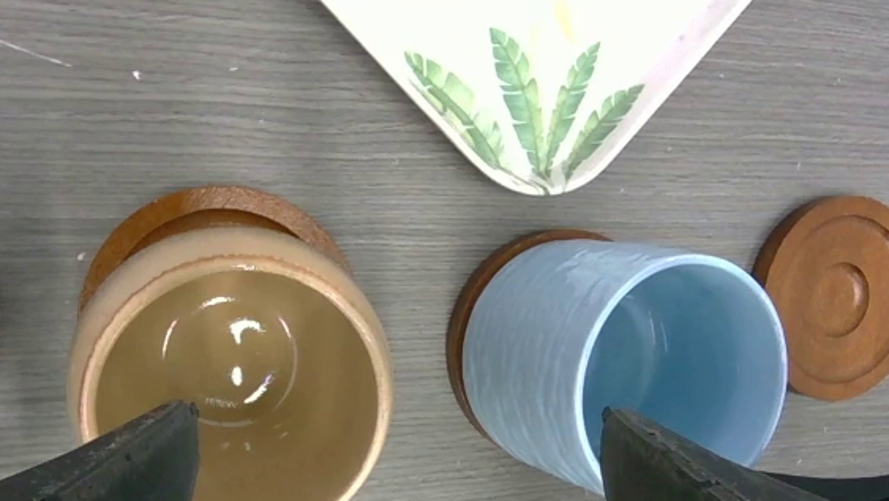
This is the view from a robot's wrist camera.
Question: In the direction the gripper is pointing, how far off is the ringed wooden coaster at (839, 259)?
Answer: 180 millimetres along the approach axis.

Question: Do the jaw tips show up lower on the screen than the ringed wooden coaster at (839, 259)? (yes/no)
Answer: Yes.

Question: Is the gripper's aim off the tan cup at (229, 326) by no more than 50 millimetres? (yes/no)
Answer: no

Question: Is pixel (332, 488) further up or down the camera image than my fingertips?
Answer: Pixel (332, 488) is further down in the camera image.

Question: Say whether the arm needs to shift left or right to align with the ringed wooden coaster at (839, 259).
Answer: My answer: right.

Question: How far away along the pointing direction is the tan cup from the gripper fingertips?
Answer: About 94 millimetres, forward only.

